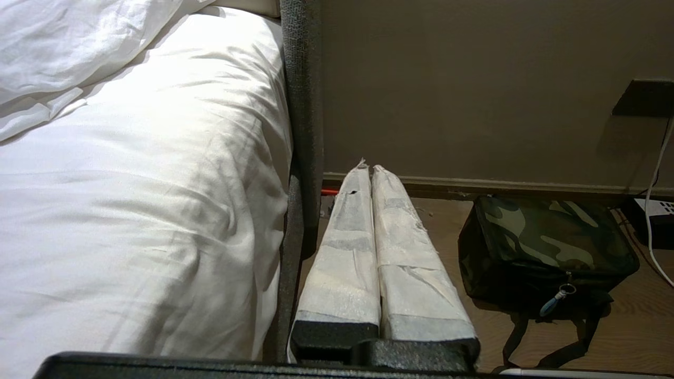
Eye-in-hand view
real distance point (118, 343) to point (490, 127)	94.4 cm
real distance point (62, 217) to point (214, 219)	10.5 cm
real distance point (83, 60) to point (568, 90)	97.0 cm
